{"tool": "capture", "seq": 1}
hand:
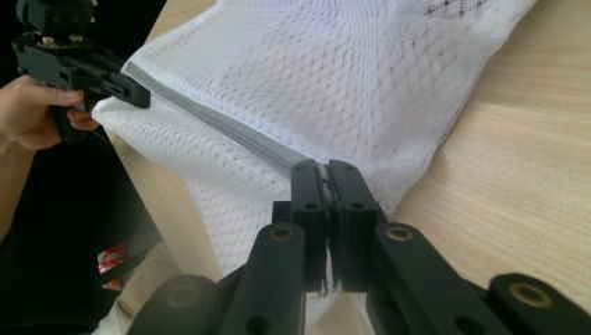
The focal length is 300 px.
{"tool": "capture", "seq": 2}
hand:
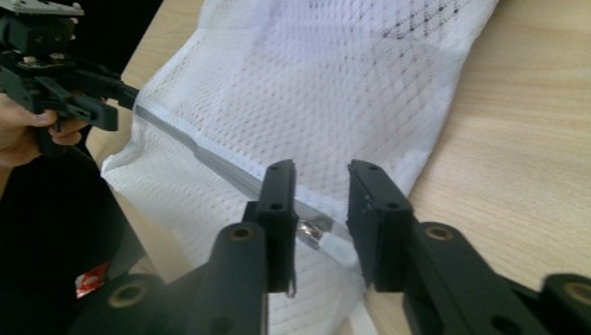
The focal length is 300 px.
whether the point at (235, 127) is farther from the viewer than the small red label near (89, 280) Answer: no
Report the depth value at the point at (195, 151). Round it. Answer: 27 cm from the camera.
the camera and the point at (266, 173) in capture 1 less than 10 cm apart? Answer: no
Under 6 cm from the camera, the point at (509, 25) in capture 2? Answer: no
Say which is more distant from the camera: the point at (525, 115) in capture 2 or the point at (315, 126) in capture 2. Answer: The point at (315, 126) in capture 2 is the more distant one.
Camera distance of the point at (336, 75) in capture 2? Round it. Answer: It's 19 cm away.
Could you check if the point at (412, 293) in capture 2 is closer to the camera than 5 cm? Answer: no
